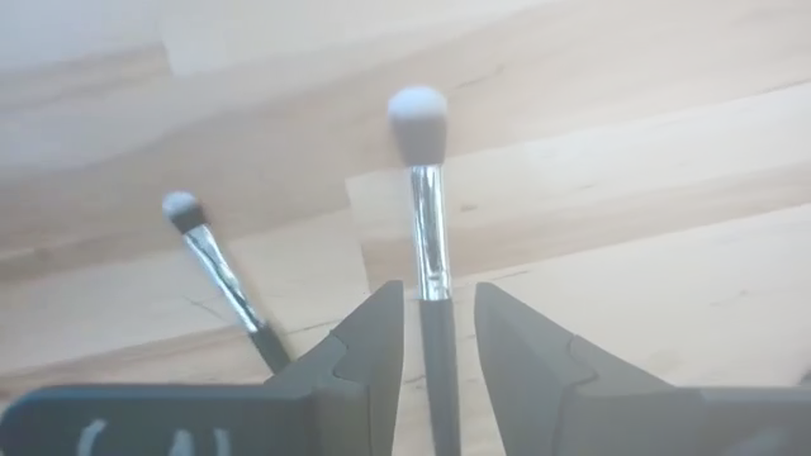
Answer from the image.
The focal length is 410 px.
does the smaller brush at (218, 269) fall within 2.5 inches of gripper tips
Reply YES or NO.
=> NO
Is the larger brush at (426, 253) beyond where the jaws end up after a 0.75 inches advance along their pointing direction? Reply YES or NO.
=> YES
